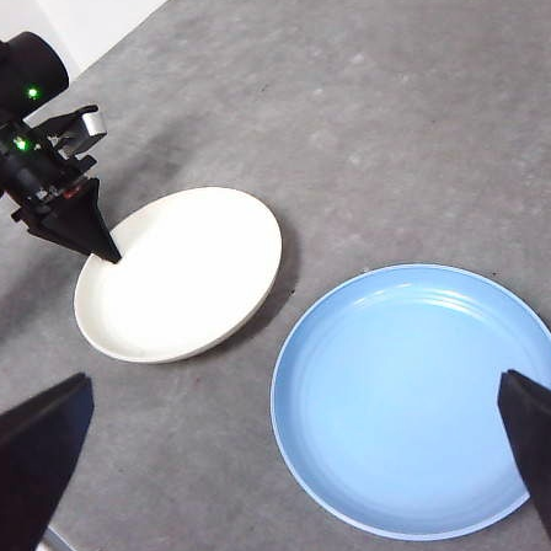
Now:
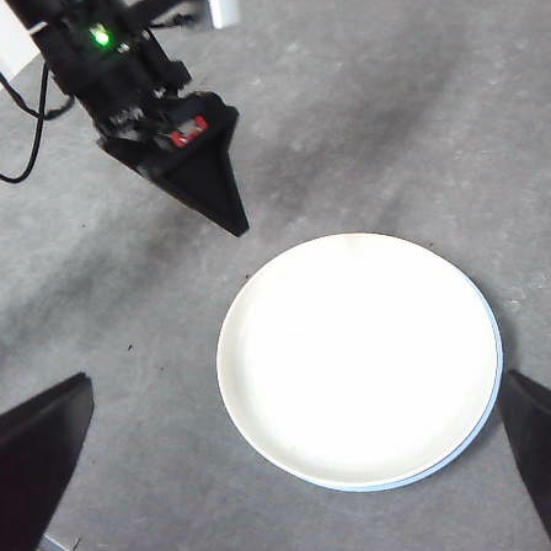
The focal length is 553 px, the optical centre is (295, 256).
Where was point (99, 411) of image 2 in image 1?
[128, 418]
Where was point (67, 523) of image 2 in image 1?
[88, 532]
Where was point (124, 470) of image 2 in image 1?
[151, 483]
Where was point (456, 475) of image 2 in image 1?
[508, 532]
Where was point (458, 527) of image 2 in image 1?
out of view
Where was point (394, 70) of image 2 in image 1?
[463, 87]
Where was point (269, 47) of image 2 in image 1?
[334, 56]
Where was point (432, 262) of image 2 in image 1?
[495, 294]
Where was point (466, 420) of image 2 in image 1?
hidden
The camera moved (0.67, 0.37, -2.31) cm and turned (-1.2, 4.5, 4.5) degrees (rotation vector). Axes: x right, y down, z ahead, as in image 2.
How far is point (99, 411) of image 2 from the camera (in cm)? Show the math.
Same point in image 1: (128, 418)
Lens distortion: small
Without the rotation = (128, 418) rotated by (1.2, -4.5, -4.5) degrees = (94, 424)
Parallax in y = 424 - 411 = 13 px
Pixels from centre = 424 - 256 = 168 px
Depth = (focal length * move down - pixels from centre * move ahead) / parallax = (553 * 0.37 - 168 * (-2.31)) / 13 = (204.61 - (-388.08)) / 13 = 592.69 / 13 = 45.6 cm
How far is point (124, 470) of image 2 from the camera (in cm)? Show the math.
Same point in image 1: (151, 483)
Lens distortion: small
Without the rotation = (151, 483) rotated by (1.2, -4.5, -4.5) degrees = (123, 487)
Parallax in y = 487 - 470 = 17 px
Pixels from centre = 487 - 256 = 231 px
Depth = (focal length * move down - pixels from centre * move ahead) / parallax = (553 * 0.37 - 231 * (-2.31)) / 17 = (204.61 - (-533.61)) / 17 = 738.22 / 17 = 43.4 cm
